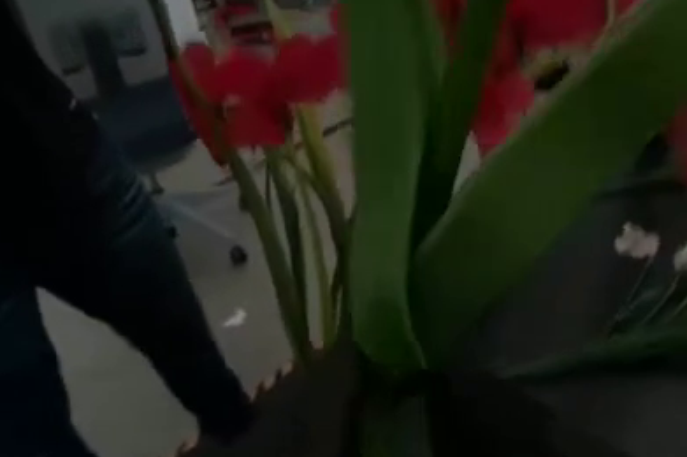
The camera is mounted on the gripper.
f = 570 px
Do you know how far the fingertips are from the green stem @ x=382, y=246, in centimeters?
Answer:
2.8
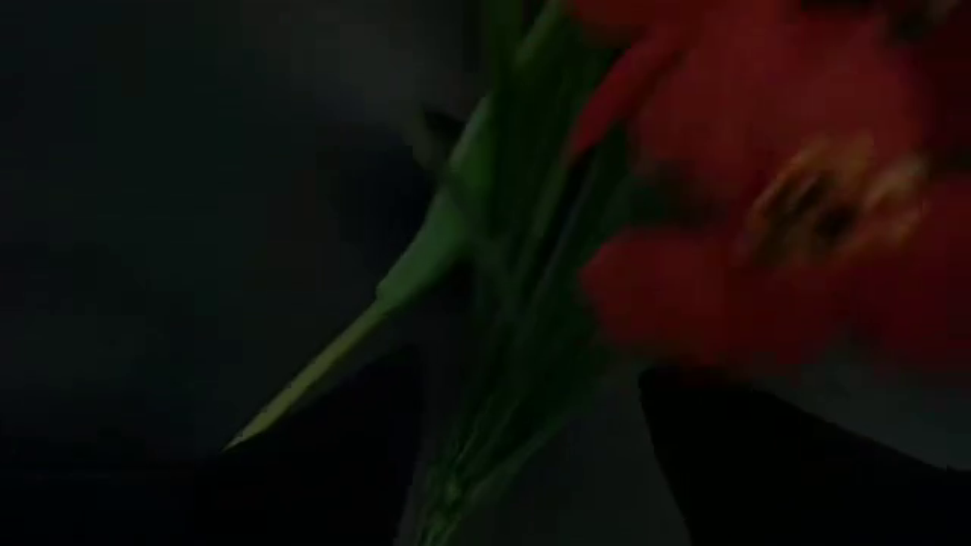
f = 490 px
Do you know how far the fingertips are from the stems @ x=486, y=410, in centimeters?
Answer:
2.2
